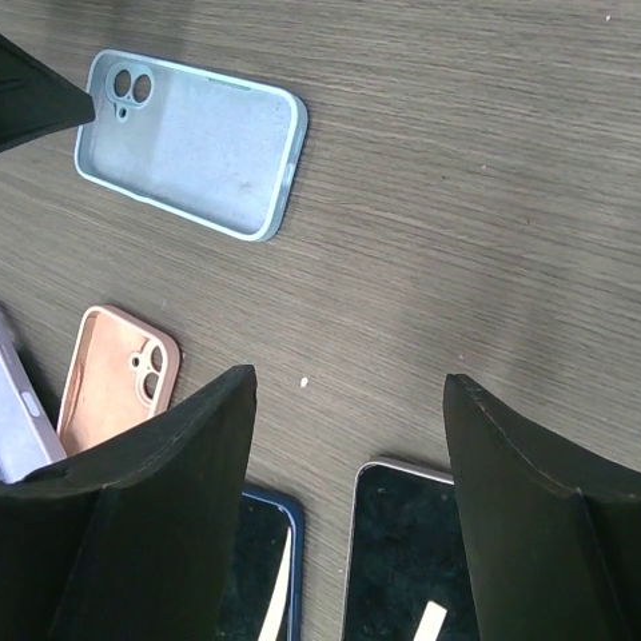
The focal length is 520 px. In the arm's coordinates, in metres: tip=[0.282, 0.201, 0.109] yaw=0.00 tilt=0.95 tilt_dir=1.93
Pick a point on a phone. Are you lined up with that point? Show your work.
Phone: at (406, 574)
Spot straight below the gripper: (443, 359)
Gap right in the image ≈ -0.014 m
Gap up in the image ≈ -0.098 m
Image right, in the arm's axes = (cos(yaw), sin(yaw)) = (cos(0.00), sin(0.00)) = (1.000, 0.000)
Image up, in the arm's axes = (-sin(yaw), cos(yaw)) = (0.000, 1.000)
Move = gap right · image right + gap up · image up = -0.014 · (1.000, 0.000) + (-0.098) · (0.000, 1.000) = (-0.014, -0.098) m
Goal = tip + move = (0.282, 0.201) + (-0.014, -0.098) = (0.268, 0.103) m
Length of the move = √((-0.014)² + (-0.098)²) = 0.099 m
Lined up (within 0.02 m)? 0.099 ≥ 0.02, so no
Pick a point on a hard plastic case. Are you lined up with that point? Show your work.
Hard plastic case: at (196, 143)
Spot straight below the gripper: (443, 359)
Gap right in the image ≈ -0.138 m
Gap up in the image ≈ 0.113 m
Image right, in the arm's axes = (cos(yaw), sin(yaw)) = (cos(0.00), sin(0.00)) = (1.000, 0.000)
Image up, in the arm's axes = (-sin(yaw), cos(yaw)) = (0.000, 1.000)
Move = gap right · image right + gap up · image up = -0.138 · (1.000, 0.000) + 0.113 · (0.000, 1.000) = (-0.138, 0.113) m
Goal = tip + move = (0.282, 0.201) + (-0.138, 0.113) = (0.144, 0.314) m
Length of the move = √((-0.138)² + 0.113²) = 0.178 m
Lined up (within 0.02 m)? 0.178 ≥ 0.02, so no
